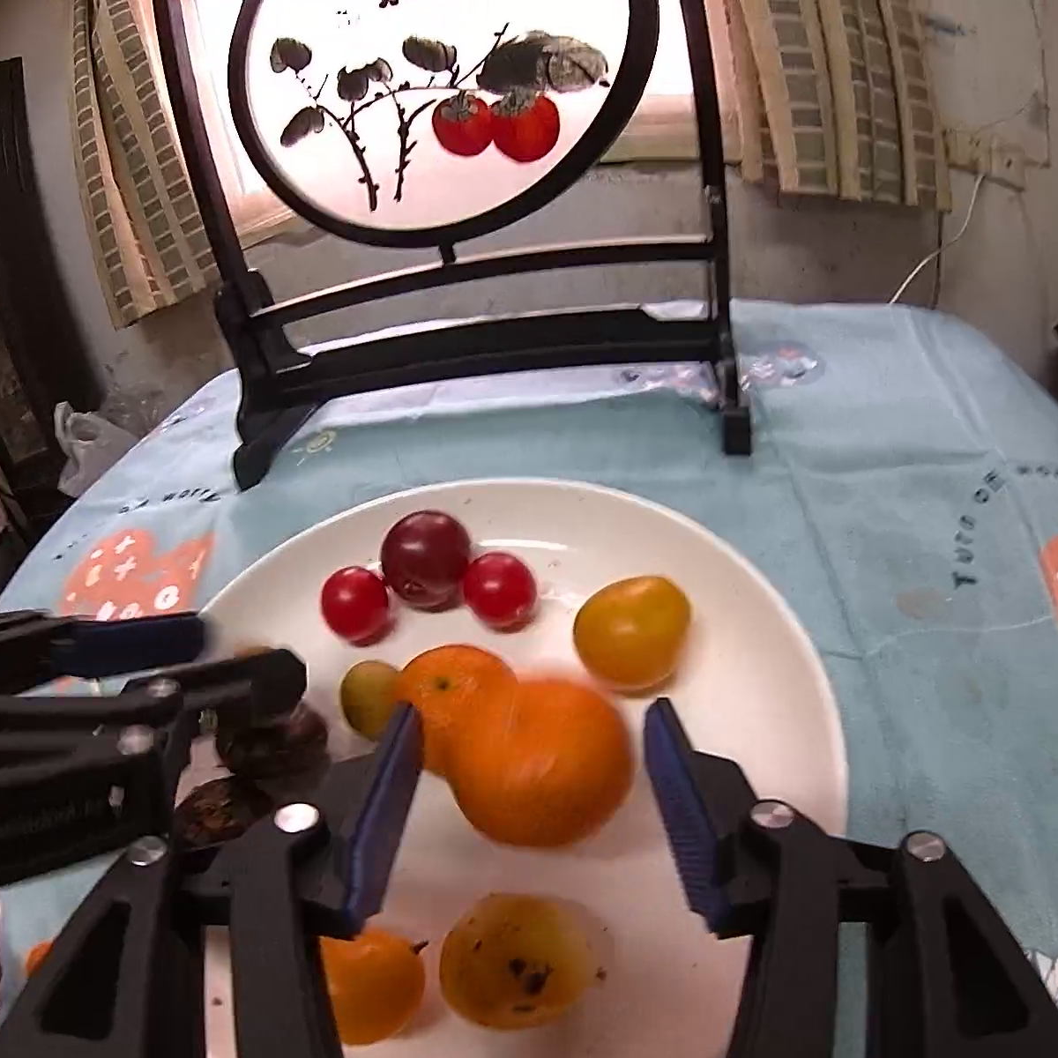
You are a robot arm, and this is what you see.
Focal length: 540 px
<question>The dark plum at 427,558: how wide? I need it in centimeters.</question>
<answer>Maybe 3.7 centimeters.</answer>
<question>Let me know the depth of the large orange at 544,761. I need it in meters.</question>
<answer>0.096 meters or so.</answer>
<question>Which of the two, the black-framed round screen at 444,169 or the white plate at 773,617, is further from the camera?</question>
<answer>The black-framed round screen, by depth.</answer>
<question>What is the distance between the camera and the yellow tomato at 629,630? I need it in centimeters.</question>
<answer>That's 17.1 centimeters.</answer>
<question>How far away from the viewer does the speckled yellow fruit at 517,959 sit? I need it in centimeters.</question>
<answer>10.0 centimeters or so.</answer>
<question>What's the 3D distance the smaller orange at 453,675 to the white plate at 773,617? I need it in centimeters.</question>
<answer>roughly 10.6 centimeters</answer>
